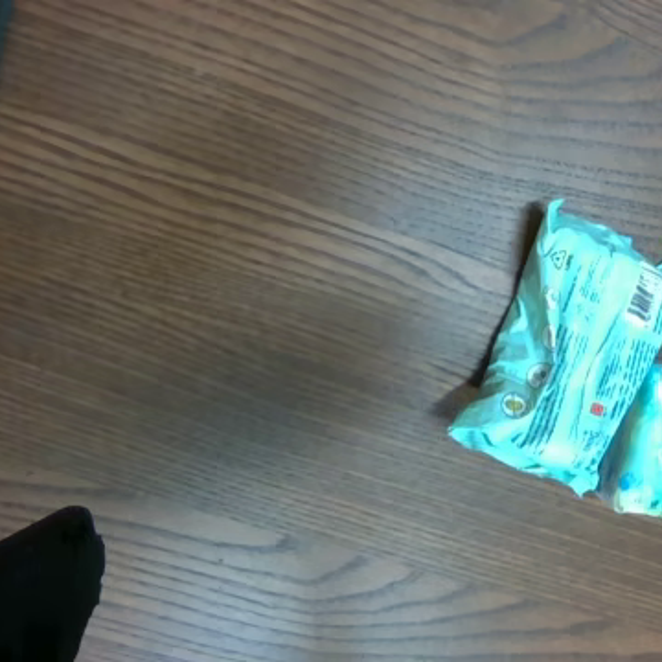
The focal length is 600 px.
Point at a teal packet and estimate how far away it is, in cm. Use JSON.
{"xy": [596, 304], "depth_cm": 27.3}
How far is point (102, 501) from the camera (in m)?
0.295
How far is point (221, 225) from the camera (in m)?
0.280
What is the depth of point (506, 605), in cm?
32.1
